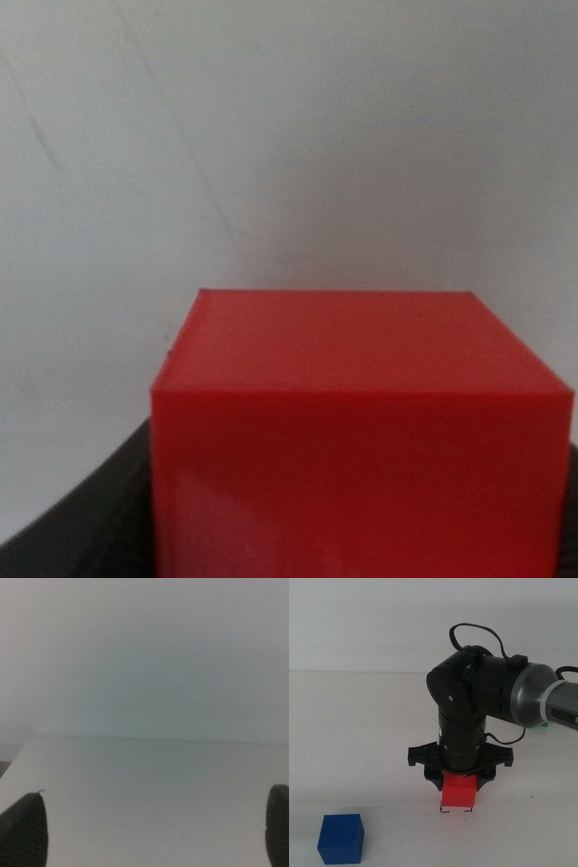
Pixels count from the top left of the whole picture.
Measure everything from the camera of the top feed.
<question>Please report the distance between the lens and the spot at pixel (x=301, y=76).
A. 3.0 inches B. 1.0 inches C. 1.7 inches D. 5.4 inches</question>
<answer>D. 5.4 inches</answer>
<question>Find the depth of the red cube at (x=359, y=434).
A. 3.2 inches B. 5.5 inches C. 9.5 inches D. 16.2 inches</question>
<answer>A. 3.2 inches</answer>
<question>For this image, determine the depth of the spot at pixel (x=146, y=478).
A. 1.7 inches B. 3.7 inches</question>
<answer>B. 3.7 inches</answer>
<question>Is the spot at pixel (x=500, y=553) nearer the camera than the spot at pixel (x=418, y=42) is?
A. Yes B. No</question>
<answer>A. Yes</answer>
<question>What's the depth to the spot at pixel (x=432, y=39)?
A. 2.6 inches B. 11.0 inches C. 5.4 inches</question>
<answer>C. 5.4 inches</answer>
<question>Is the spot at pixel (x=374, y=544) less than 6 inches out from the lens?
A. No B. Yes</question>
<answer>B. Yes</answer>
